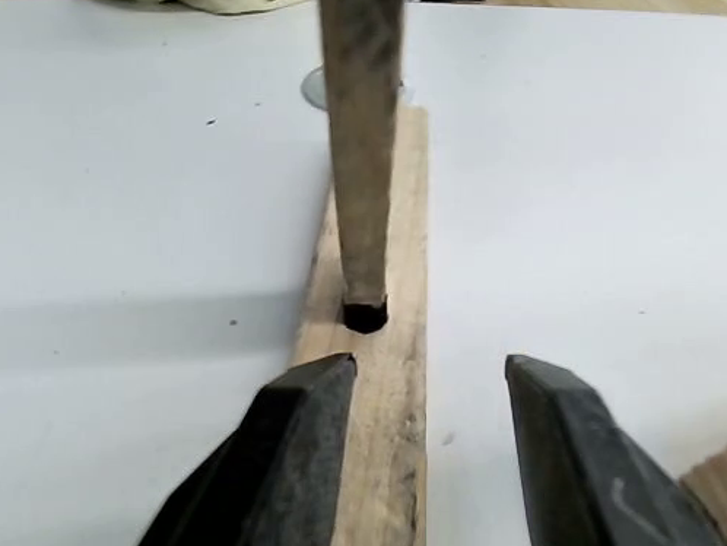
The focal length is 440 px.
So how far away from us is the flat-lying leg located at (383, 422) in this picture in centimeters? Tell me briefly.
About 10.2 cm from the camera.

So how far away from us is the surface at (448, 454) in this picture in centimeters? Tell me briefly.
About 11.7 cm from the camera.

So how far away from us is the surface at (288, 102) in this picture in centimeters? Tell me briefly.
About 25.4 cm from the camera.

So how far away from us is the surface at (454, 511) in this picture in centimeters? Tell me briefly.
About 10.7 cm from the camera.

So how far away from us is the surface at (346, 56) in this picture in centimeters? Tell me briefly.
About 6.8 cm from the camera.

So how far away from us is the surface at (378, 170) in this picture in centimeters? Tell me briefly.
About 8.2 cm from the camera.

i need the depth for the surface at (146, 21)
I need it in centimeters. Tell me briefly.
That's 32.3 cm.

